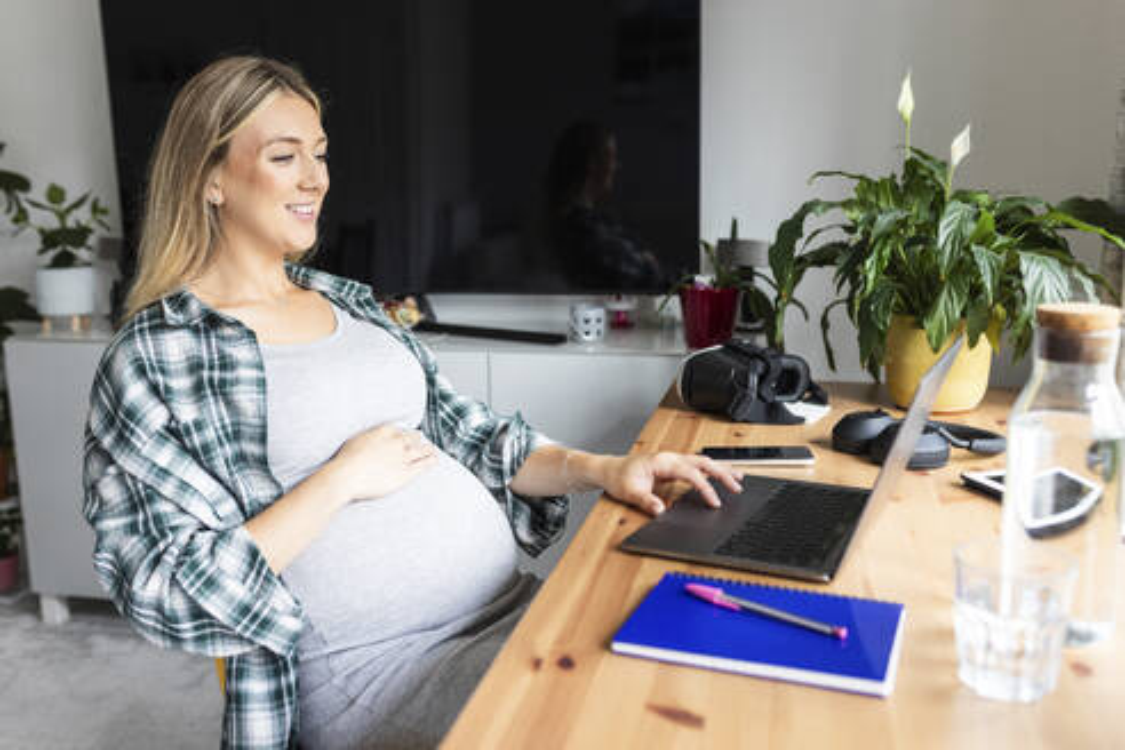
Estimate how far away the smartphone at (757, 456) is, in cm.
142.2
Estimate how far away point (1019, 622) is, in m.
0.80
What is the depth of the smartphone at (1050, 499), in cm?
86.9
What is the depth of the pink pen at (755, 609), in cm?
90.7
